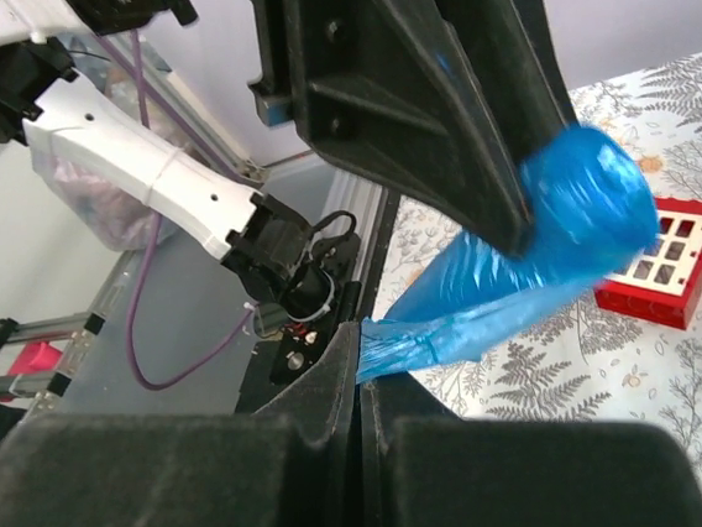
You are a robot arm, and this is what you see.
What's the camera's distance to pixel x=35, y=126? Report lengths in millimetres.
Approximately 389 millimetres.
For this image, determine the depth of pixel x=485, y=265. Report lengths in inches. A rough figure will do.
5 inches or so.
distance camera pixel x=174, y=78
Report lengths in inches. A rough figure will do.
Estimated at 28 inches.
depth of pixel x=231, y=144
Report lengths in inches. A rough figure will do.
31 inches.
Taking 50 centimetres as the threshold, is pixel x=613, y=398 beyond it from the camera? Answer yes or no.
No.
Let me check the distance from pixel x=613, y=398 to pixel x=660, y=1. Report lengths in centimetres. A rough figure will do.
That's roughly 45 centimetres.
